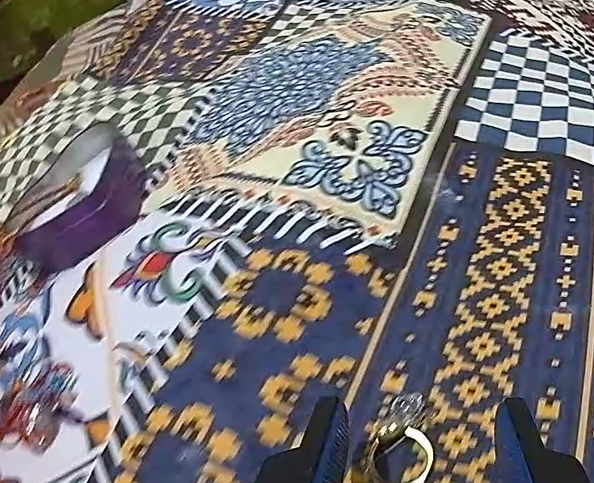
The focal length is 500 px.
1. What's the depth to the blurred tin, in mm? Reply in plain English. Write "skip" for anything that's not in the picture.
Looks like 261mm.
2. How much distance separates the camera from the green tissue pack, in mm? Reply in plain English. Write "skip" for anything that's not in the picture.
skip
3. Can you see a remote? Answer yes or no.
No.
